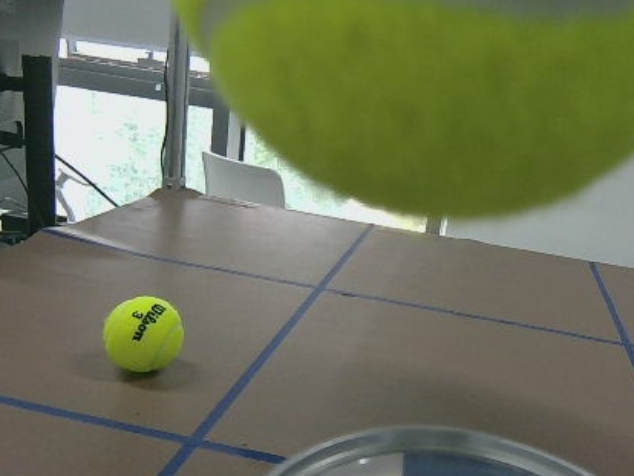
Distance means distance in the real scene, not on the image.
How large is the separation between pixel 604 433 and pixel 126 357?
1.442 feet

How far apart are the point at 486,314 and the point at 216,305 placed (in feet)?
1.126

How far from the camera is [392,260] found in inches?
43.08

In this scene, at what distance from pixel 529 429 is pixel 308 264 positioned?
0.470 meters

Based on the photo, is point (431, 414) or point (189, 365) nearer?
point (431, 414)

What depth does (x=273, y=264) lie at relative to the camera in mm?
1012

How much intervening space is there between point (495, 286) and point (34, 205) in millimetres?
706

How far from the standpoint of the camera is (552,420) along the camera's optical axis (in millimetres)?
650

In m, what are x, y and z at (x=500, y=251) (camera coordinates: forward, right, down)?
(1.219, 0.319, 0.024)

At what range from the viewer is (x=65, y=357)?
67.9cm

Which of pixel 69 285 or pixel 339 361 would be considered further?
pixel 69 285

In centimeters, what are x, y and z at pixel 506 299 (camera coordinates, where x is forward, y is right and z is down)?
(97.7, 26.5, 8.6)

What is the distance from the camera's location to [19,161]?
3.821 ft

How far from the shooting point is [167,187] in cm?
136.5

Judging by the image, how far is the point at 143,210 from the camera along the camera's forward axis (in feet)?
3.979

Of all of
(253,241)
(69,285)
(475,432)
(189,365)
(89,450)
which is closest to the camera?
(89,450)

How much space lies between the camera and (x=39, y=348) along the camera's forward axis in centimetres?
69.1
